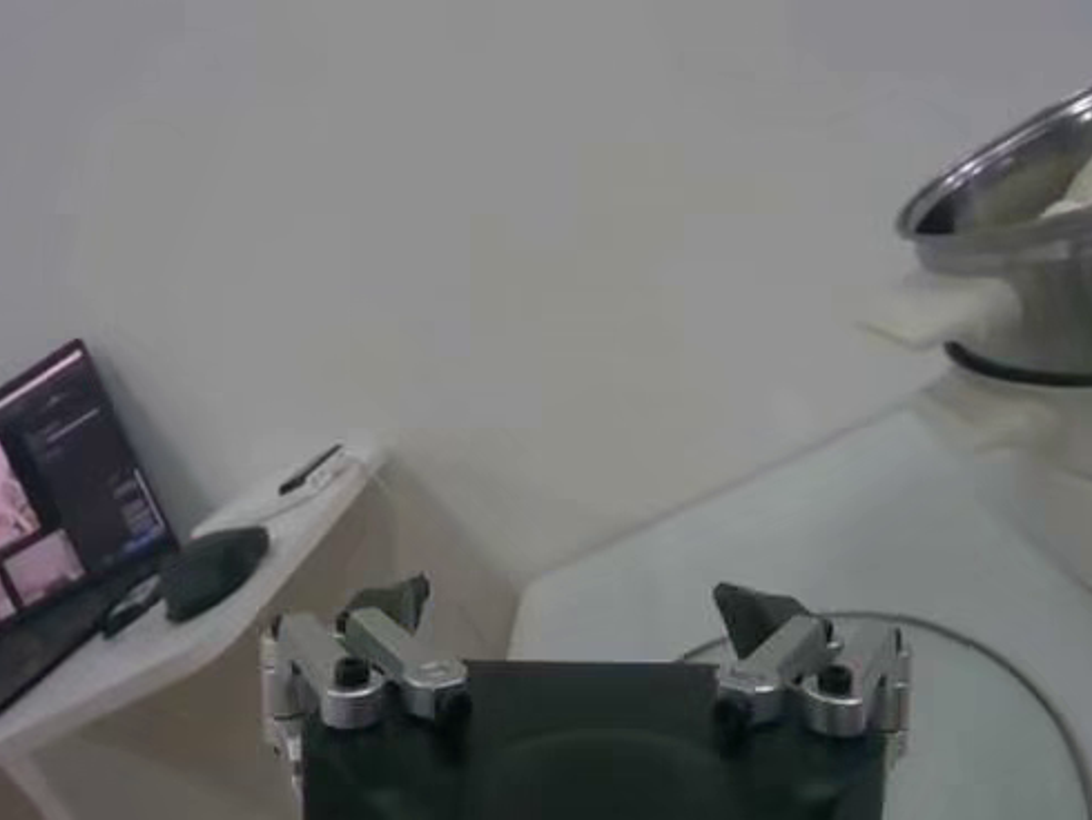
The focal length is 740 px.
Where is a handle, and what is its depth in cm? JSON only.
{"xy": [939, 308], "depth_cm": 33.1}
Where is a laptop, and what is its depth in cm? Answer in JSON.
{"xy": [14, 504], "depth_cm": 80.4}
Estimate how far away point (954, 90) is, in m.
0.60
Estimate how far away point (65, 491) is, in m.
0.79
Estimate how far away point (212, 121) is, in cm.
68.7
